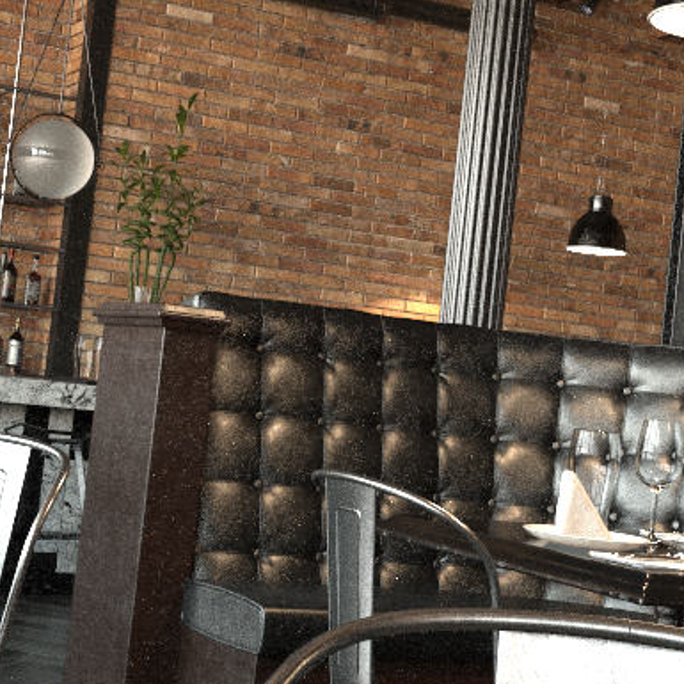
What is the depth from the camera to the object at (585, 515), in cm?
291.8
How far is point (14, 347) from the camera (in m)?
8.51
